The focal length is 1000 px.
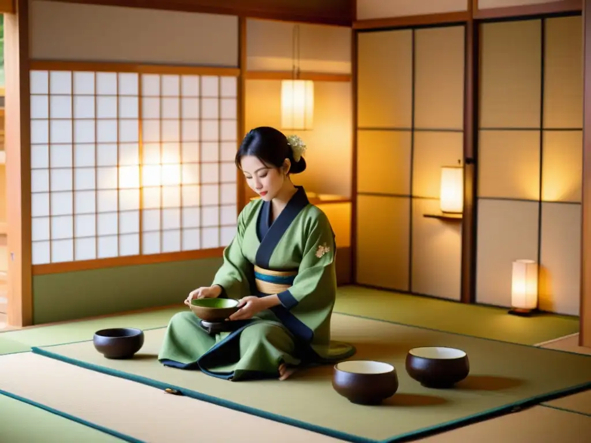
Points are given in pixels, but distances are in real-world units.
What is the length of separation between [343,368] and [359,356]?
0.94 m

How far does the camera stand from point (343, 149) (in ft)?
26.4

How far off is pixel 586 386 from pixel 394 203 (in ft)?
10.5

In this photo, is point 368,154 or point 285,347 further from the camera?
point 368,154

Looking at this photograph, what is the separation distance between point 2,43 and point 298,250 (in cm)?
327

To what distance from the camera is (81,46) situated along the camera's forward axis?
648 cm

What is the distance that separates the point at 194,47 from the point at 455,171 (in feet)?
6.68

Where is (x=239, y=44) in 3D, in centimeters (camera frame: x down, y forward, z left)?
(-128, 724, 41)

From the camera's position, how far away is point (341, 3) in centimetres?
792

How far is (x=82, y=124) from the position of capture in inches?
258

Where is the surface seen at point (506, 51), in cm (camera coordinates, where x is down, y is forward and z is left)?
(-118, 692, -146)

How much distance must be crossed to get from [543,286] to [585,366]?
1719 millimetres

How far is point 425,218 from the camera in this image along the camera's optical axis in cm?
751

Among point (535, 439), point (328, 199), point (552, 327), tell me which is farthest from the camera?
point (328, 199)

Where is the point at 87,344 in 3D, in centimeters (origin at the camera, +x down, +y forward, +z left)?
(69, 559, 116)

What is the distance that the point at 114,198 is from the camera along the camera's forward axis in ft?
22.2

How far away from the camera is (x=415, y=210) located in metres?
7.59

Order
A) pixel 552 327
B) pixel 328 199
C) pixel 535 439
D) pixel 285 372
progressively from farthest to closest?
1. pixel 328 199
2. pixel 552 327
3. pixel 285 372
4. pixel 535 439

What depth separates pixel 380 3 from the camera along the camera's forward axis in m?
7.71

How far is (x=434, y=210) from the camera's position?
293 inches

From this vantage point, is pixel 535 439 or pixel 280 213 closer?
pixel 535 439

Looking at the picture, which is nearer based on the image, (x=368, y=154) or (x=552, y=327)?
(x=552, y=327)

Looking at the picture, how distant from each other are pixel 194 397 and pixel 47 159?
2.51 m
